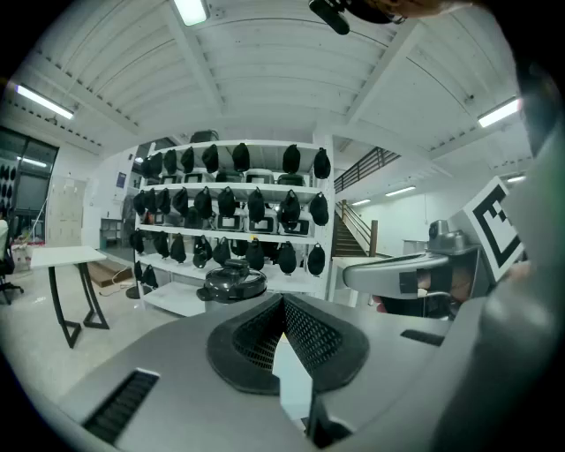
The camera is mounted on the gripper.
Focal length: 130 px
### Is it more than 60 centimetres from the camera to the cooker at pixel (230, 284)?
No

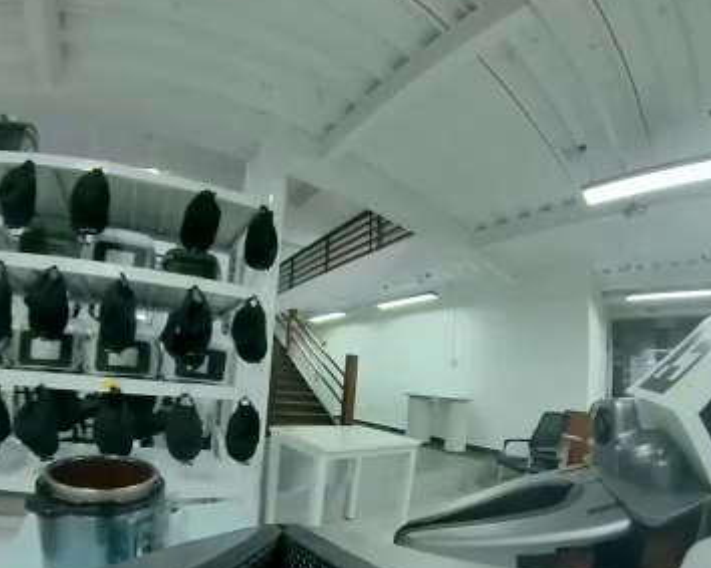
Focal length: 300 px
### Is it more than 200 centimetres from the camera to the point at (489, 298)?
Yes

